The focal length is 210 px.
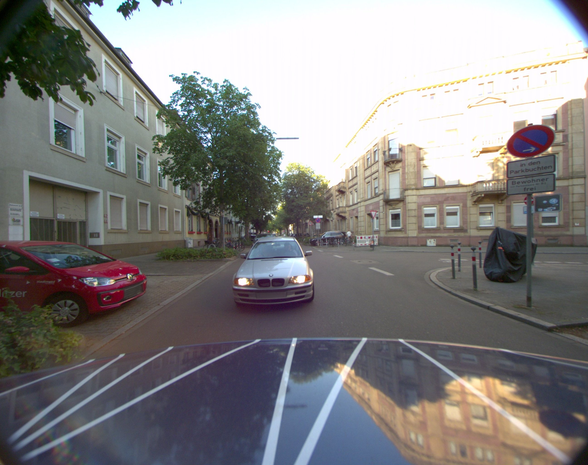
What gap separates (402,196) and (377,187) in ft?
12.3

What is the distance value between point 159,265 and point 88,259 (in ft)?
23.0

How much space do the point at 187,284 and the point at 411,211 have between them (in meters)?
18.2

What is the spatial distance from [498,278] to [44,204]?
55.3 feet

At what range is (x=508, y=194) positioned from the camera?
3916 millimetres

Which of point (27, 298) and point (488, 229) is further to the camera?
point (488, 229)

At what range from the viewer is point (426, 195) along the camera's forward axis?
1793 cm

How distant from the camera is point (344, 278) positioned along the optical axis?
23.9ft

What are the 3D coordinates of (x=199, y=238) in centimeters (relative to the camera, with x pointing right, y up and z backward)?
(-1161, -38, -2515)

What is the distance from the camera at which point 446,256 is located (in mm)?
12639

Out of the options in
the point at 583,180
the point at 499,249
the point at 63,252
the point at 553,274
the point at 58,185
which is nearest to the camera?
the point at 63,252

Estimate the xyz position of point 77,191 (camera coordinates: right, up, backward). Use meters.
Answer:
(-10.50, 2.09, -9.98)

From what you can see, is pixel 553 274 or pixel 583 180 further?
pixel 583 180

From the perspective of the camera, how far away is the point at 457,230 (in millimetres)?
17347

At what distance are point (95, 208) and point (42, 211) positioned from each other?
2144mm

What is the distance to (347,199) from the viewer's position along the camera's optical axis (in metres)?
29.9

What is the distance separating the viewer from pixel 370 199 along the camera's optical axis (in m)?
23.0

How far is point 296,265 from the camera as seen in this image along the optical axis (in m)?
4.93

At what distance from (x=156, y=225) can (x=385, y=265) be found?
1645cm

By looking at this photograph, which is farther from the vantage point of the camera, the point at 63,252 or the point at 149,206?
the point at 149,206

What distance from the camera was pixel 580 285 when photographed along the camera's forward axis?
562 centimetres

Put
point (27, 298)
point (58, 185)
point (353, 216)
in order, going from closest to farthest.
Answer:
point (27, 298)
point (58, 185)
point (353, 216)

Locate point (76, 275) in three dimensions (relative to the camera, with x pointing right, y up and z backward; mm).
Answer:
(-4046, -759, -3815)
